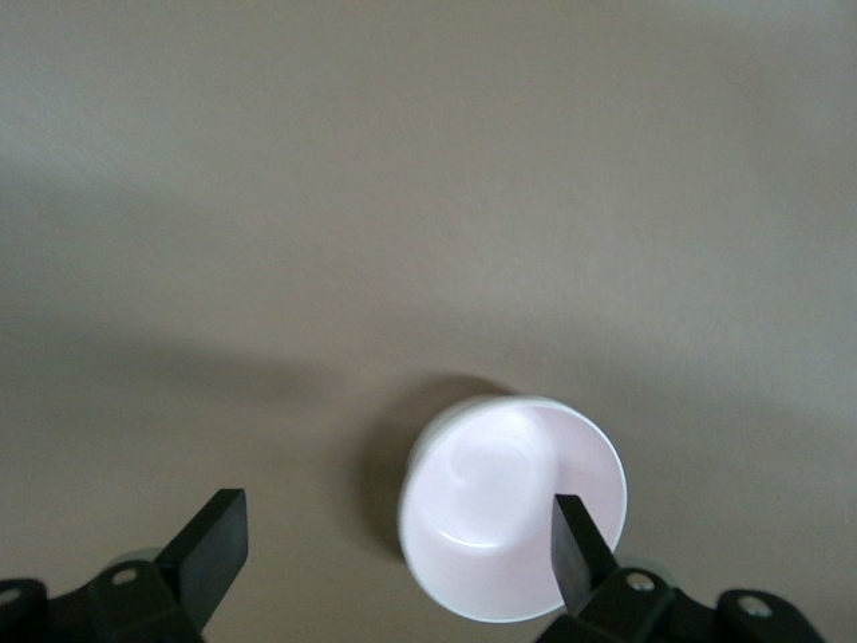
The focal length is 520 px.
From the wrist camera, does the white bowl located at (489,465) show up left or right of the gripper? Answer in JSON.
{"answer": "right"}

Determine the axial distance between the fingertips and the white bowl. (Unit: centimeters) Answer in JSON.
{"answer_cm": 11.8}

